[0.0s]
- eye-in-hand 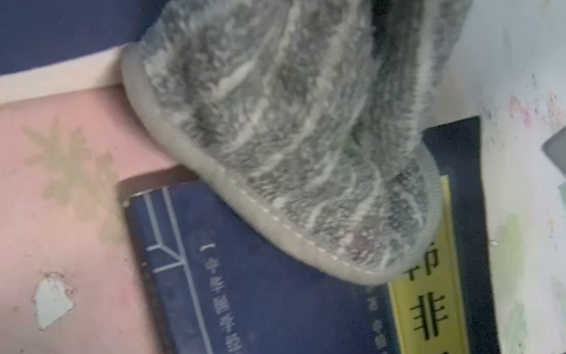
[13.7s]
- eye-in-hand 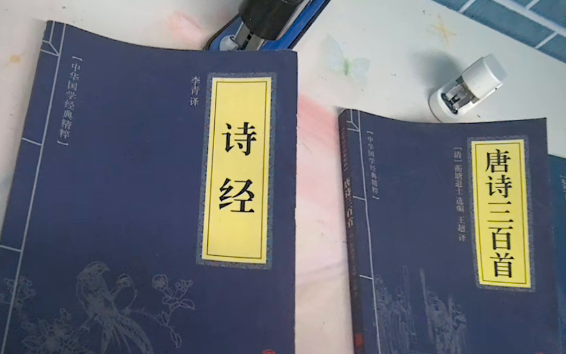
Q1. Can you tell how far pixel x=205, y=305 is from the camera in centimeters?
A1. 17.2 cm

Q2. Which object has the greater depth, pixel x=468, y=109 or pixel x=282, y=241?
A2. Pixel x=468, y=109

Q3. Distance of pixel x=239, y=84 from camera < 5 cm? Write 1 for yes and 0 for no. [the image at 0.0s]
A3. 0

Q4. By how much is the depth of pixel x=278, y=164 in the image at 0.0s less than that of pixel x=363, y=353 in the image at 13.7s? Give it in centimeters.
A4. 10.6 cm

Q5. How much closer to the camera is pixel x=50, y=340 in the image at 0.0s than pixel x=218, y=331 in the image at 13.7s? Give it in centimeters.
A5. 8.6 cm

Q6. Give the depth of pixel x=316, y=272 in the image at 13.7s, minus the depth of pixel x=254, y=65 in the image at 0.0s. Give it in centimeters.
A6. 13.3 cm

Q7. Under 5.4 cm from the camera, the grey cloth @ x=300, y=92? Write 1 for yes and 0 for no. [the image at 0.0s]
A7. 0

